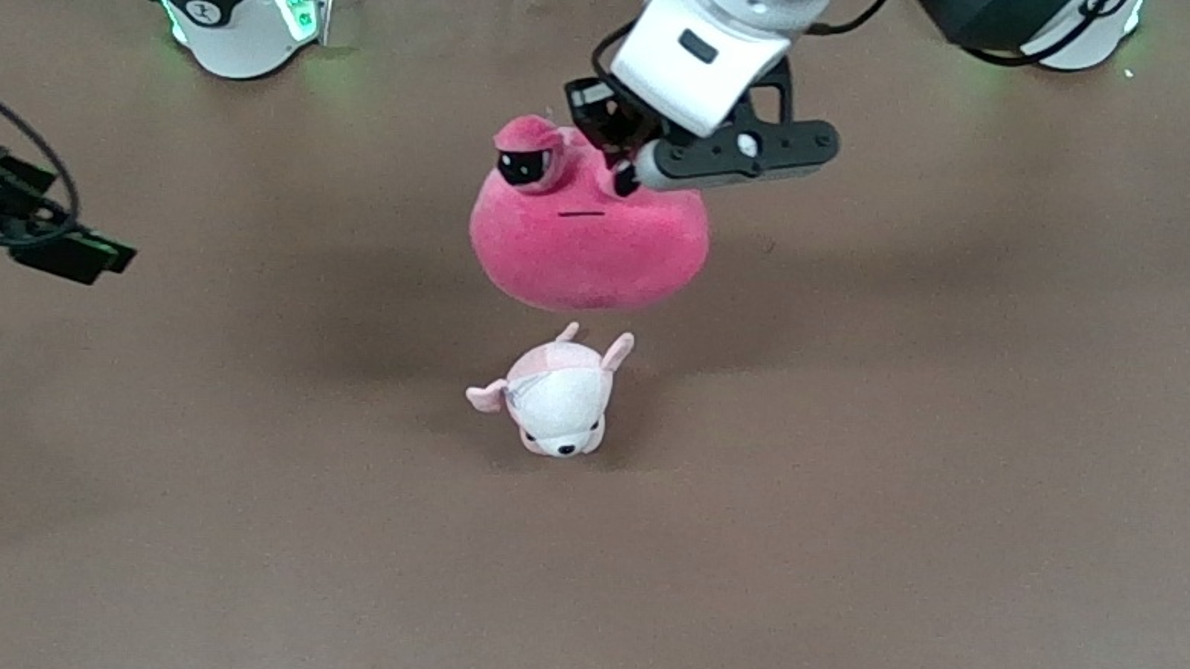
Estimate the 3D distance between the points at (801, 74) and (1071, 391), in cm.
51.4
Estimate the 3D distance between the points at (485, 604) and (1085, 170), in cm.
87.1
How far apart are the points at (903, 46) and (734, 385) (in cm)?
51.5
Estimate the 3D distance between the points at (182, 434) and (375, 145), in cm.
41.6
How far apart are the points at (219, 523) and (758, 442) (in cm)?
59.3
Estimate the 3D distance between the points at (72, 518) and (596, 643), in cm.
59.0
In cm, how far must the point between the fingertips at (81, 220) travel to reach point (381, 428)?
45.7
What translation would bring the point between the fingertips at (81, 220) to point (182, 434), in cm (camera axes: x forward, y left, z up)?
41.0, 11.8, -17.5
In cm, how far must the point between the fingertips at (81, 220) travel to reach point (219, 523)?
46.5
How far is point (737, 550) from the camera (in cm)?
106.7
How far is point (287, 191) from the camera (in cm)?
123.7
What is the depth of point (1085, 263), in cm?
118.3
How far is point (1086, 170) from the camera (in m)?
1.220
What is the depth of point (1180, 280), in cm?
117.7
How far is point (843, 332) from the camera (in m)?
1.154
